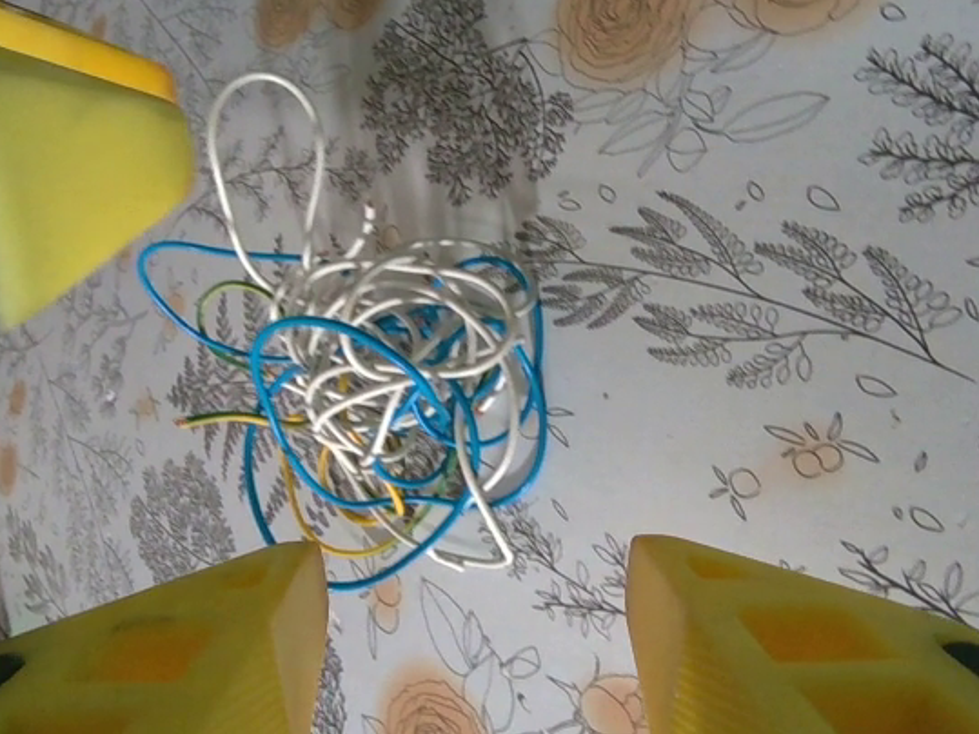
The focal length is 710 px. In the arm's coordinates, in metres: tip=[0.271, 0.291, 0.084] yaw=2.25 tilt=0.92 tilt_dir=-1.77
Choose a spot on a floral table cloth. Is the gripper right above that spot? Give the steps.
Floral table cloth: pixel (740, 97)
Going straight down, the gripper lands at: (693, 530)
Gap right in the picture ≈ 0.020 m
Gap up in the picture ≈ 0.089 m
Picture right, in the arm's axes = (cos(yaw), sin(yaw)) = (cos(2.25), sin(2.25)) = (-0.628, 0.778)
Picture up, in the arm's axes = (-sin(yaw), cos(yaw)) = (-0.778, -0.628)
Move = gap right × picture right + gap up × picture up = 0.020 × (-0.628, 0.778) + 0.089 × (-0.778, -0.628) = (-0.082, -0.040) m
Target = tip + move = (0.271, 0.291) + (-0.082, -0.040) = (0.189, 0.251) m
Length of the move = √((-0.082)² + (-0.040)²) = 0.091 m
Lined up (within 0.02 m)? 0.091 ≥ 0.02, so no
